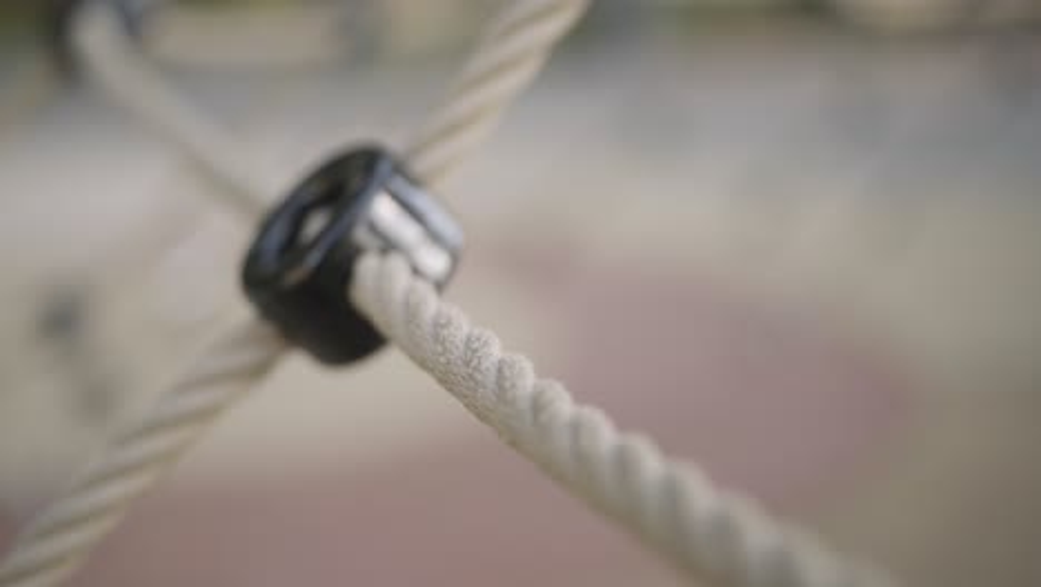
(1) So which is further, the spot at pixel x=483, y=361 or the black plastic rope connector at x=334, y=245?
a: the spot at pixel x=483, y=361
b: the black plastic rope connector at x=334, y=245
Solution: b
(2) What's the distance to the spot at pixel x=394, y=301 from the camera position?
a: 88mm
b: 44mm
c: 360mm
d: 178mm
Solution: c
(3) how far apart the black plastic rope connector at x=334, y=245 and the spot at pixel x=472, y=347
a: 69mm
b: 122mm
Solution: a
(4) What's the z-distance of the spot at pixel x=472, y=347 from the camera?
a: 667mm
b: 325mm
Solution: b
(5) Distance of the spot at pixel x=559, y=441 from the lens?
a: 181mm
b: 504mm
c: 302mm
d: 841mm
Solution: c
(6) How distant is the spot at pixel x=483, y=361 from the spot at pixel x=394, y=301?
a: 48mm
b: 99mm
Solution: a
